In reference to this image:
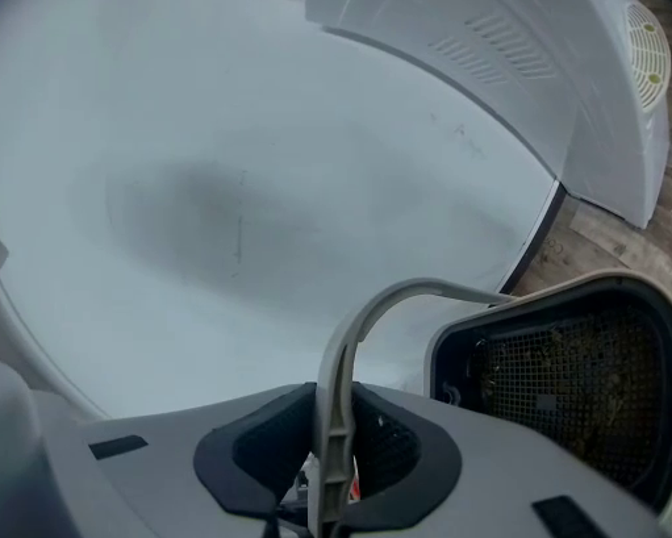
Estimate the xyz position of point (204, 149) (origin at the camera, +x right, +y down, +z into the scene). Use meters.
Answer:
(-0.205, -0.195, 0.260)

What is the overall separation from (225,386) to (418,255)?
2.419 ft

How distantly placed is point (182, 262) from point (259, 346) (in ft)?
0.963

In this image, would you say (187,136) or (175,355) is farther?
(175,355)

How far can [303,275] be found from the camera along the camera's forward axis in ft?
1.345

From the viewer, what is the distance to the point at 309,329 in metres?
0.493

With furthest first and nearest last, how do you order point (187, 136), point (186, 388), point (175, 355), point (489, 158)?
point (186, 388) → point (175, 355) → point (489, 158) → point (187, 136)

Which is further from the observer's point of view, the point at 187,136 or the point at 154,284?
the point at 154,284

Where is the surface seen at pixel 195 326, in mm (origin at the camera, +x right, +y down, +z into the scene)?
(-356, 141, 425)

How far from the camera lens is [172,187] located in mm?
274

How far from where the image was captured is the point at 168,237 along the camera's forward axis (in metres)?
0.312

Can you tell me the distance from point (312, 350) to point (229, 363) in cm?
26.0

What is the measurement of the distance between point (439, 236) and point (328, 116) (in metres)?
0.324

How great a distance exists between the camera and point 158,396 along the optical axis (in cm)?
57.3

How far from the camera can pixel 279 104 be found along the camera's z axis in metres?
0.252

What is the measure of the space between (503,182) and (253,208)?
0.538m

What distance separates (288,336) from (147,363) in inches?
20.56

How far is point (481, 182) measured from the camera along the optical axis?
36.8 centimetres

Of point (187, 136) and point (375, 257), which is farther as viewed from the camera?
point (375, 257)

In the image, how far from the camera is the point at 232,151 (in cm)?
27.3

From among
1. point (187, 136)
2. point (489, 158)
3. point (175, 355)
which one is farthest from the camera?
point (175, 355)

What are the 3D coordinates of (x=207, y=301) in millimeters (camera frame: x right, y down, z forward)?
(-291, 70, 398)

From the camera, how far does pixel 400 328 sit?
55.9cm
